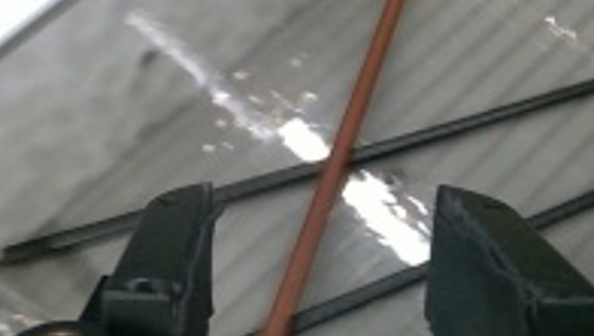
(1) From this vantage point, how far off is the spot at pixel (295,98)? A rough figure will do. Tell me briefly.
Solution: Roughly 0.24 m from the viewpoint.
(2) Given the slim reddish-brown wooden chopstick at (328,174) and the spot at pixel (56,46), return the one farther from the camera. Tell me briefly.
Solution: The slim reddish-brown wooden chopstick at (328,174), by depth.
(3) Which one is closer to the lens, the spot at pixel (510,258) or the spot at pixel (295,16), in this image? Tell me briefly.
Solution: The spot at pixel (510,258) is closer.
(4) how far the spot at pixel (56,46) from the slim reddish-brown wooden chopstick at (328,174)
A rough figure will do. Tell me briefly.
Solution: Close to 0.09 m.
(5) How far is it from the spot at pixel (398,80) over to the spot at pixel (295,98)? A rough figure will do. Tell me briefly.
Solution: Around 0.04 m.
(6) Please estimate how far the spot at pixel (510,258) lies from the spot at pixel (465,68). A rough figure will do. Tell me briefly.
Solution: Around 0.17 m, point to point.
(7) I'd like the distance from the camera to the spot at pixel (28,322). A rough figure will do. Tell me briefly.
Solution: It's about 0.21 m away.
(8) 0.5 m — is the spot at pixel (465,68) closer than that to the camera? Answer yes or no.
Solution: yes
